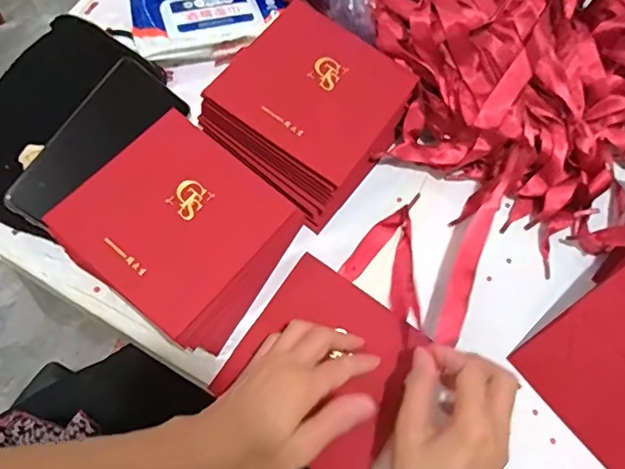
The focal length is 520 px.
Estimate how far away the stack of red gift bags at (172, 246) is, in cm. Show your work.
Opposite edges: (84, 181), (245, 313)
Physical size ≈ 17.4 cm
Size in pixels = √((245 − 84)² + (313 − 181)²) = 208 px
Depth = focal length × physical size / size in pixels = 520 × 17.4 / 208 = 43.5 cm
